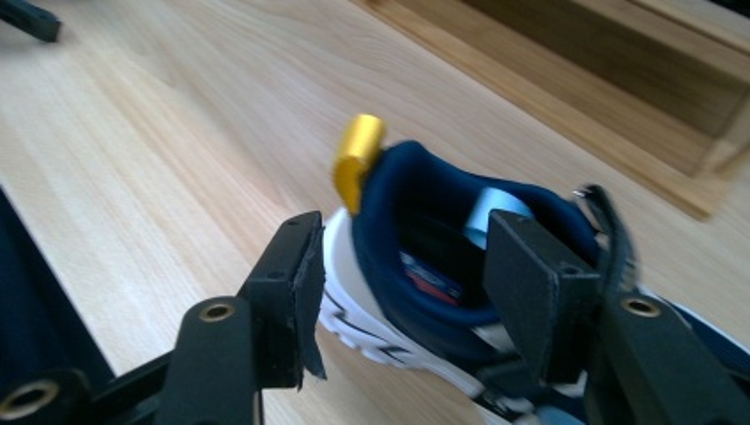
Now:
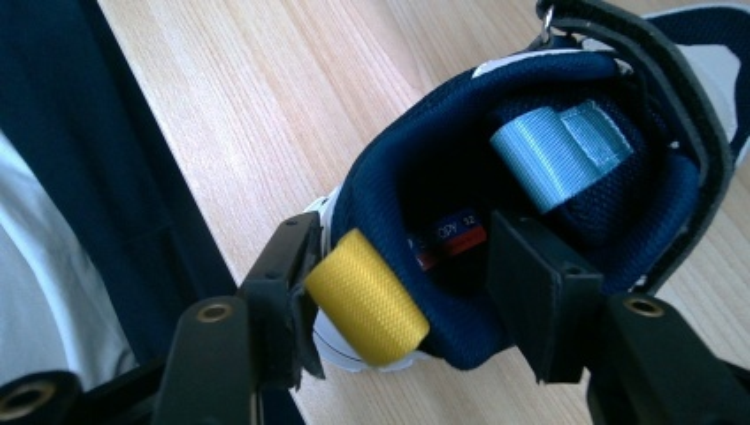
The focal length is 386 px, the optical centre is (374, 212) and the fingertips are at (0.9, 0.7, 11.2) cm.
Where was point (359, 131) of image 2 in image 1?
[236, 244]
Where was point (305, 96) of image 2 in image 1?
[188, 227]
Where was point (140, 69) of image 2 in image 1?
[41, 234]
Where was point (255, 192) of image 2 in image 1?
[147, 312]
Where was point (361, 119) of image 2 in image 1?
[237, 234]
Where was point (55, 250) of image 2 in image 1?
out of view
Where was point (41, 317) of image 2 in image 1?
out of view
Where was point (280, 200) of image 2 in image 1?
[171, 314]
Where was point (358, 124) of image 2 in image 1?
[234, 239]
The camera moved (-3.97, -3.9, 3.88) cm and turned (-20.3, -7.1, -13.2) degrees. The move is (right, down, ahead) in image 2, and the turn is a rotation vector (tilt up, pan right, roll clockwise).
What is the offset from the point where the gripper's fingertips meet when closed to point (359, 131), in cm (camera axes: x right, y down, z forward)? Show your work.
Same point in image 1: (236, 244)
Lens distortion: small
Without the rotation = (236, 244) rotated by (20.3, 7.1, 13.2) degrees = (295, 79)
Disparity in x = 295 - 359 = -64 px
Pixels from centre = 295 - 374 = -79 px
Depth = (focal length * move right - pixels from centre * move ahead) / disparity = (386 * (-3.97) - (-79) * 3.88) / (-64) = (-1532.42 - (-306.52)) / (-64) = -1225.9 / (-64) = 19.2 cm
Right of the camera = (x - centre x) * depth / focal length = (359 - 374) * 19.2 / 386 = -0.7 cm
Down from the camera = (y - centre y) * depth / focal length = (131 - 212) * 19.2 / 386 = -4.0 cm
Offset = (right, down, depth) - fingertips = (-0.7, -4.0, 19.2) - (0.9, 0.7, 11.2) = (-1.6, -4.7, 8.0) cm
Is that point where the fingertips would close? no
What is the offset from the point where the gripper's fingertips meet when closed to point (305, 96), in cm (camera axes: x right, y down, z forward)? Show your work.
Same point in image 1: (188, 227)
Lens distortion: small
Without the rotation = (188, 227) rotated by (20.3, 7.1, 13.2) degrees = (251, 50)
Disparity in x = 251 - 305 = -54 px
Pixels from centre = 251 - 374 = -123 px
Depth = (focal length * move right - pixels from centre * move ahead) / disparity = (386 * (-3.97) - (-123) * 3.88) / (-54) = (-1532.42 - (-477.24)) / (-54) = -1055.18 / (-54) = 19.5 cm
Right of the camera = (x - centre x) * depth / focal length = (305 - 374) * 19.5 / 386 = -3.5 cm
Down from the camera = (y - centre y) * depth / focal length = (96 - 212) * 19.5 / 386 = -5.9 cm
Offset = (right, down, depth) - fingertips = (-3.5, -5.9, 19.5) - (0.9, 0.7, 11.2) = (-4.4, -6.6, 8.3) cm
Is that point where the fingertips would close? no
